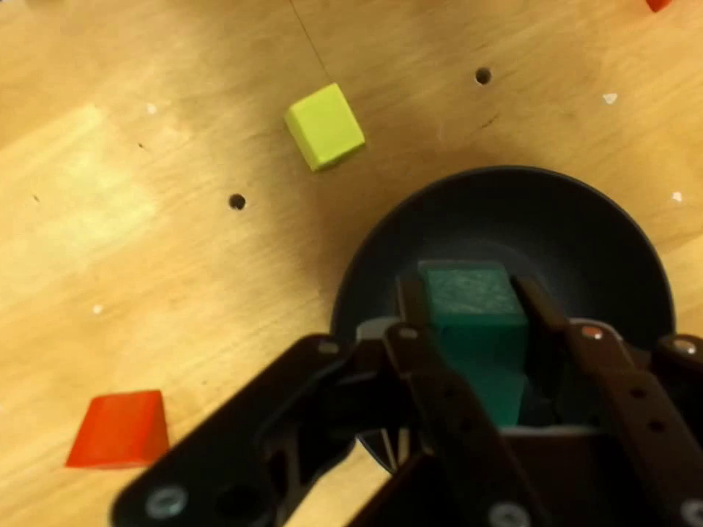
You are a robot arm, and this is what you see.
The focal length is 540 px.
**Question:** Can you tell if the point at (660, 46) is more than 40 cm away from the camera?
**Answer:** No.

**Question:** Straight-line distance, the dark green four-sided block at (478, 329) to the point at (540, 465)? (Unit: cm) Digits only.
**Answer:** 5.9

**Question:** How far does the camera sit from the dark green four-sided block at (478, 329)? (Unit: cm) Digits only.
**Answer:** 14.3

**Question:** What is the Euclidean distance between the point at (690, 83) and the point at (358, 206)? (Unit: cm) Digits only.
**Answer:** 20.7

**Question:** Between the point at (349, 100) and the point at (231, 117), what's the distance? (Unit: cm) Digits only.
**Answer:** 6.7

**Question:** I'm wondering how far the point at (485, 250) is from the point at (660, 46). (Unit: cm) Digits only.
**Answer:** 15.6

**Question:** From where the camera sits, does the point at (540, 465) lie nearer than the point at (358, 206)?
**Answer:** Yes.

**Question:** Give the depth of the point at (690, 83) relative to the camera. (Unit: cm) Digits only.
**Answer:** 30.6

